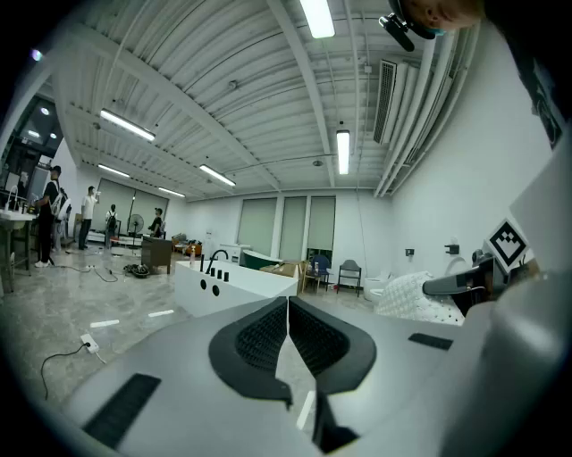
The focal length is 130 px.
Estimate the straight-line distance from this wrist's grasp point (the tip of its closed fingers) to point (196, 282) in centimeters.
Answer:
161.8

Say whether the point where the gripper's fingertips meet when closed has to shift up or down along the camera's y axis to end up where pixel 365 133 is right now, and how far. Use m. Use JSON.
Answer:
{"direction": "up", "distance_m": 1.670}

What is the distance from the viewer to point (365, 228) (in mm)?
3356

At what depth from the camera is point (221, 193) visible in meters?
5.23

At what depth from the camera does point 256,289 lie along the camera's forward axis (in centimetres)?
106.2

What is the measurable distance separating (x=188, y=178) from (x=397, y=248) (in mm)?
6717

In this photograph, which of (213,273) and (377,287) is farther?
(377,287)

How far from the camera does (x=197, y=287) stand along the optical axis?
1268mm

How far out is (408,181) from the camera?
2243 millimetres

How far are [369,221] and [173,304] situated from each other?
4.42 metres

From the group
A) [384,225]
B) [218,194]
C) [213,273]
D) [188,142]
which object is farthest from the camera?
[218,194]

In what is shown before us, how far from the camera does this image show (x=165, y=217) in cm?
479.4

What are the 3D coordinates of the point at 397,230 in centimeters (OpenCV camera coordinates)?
(279.1, 0.2, 283.5)

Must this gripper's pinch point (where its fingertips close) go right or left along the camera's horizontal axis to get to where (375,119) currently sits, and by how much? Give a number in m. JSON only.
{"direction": "right", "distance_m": 1.251}

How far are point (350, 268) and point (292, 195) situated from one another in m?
2.76

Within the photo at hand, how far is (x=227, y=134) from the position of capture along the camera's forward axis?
2.10 meters

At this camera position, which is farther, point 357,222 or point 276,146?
point 357,222

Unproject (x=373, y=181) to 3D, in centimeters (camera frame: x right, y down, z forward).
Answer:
(236.5, -133.2, 318.4)

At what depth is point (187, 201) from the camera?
6068 mm

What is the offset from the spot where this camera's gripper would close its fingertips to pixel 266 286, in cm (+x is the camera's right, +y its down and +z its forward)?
(-18.5, 46.6, 109.6)

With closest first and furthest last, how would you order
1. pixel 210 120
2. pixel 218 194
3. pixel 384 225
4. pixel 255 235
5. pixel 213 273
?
pixel 213 273 < pixel 210 120 < pixel 384 225 < pixel 255 235 < pixel 218 194

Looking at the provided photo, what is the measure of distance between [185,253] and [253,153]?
4882mm

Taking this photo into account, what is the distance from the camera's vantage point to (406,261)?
2273mm

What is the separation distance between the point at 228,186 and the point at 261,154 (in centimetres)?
238.9

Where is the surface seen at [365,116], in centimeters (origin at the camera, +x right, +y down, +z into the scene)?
(117.4, -167.8, 145.8)

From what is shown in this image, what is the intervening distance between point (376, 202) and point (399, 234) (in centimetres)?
108.0

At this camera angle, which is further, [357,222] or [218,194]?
[218,194]
